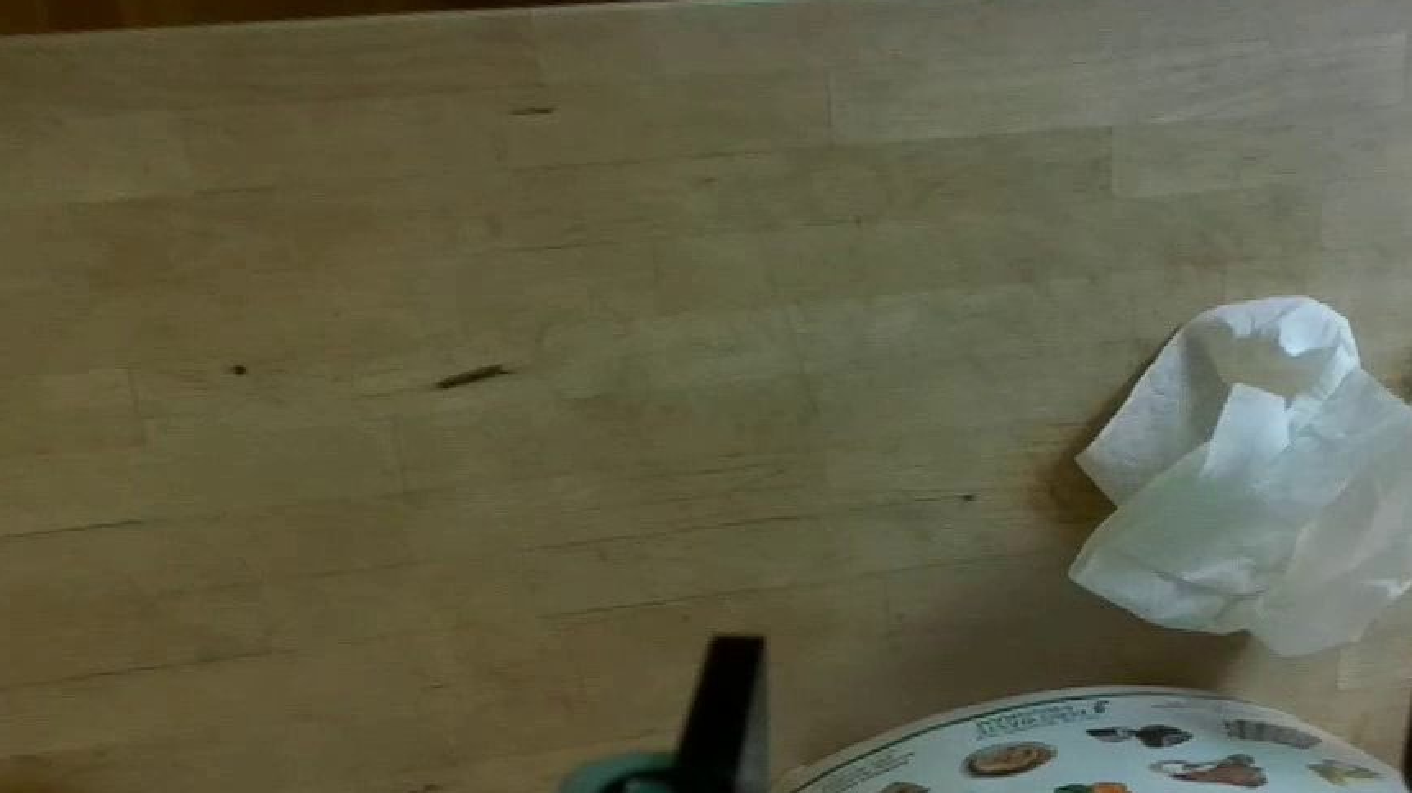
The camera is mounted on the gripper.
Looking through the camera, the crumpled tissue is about 381 mm away.
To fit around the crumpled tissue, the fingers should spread 112 mm.
